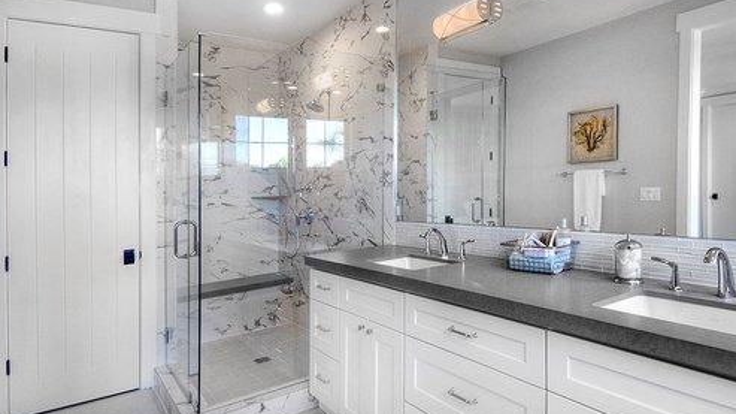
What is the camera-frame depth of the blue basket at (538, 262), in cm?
184.3
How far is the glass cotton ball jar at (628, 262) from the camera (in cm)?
165.4
